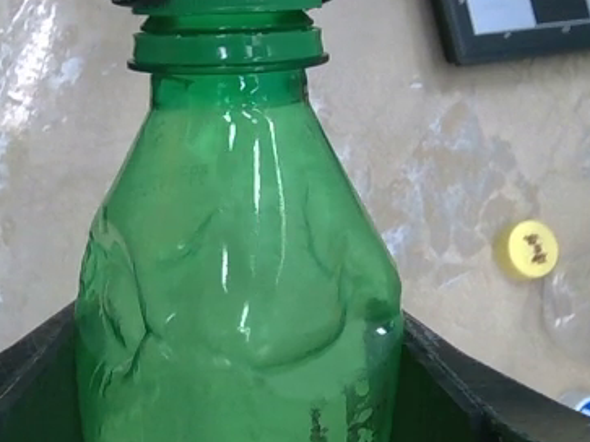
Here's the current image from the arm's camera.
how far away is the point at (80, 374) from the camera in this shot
approximately 11.0cm
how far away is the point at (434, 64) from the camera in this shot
approximately 34.1cm
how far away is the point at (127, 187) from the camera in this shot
approximately 10.1cm
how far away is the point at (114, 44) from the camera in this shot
approximately 29.2cm
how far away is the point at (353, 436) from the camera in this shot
approximately 10.4cm
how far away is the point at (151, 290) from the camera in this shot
approximately 9.5cm
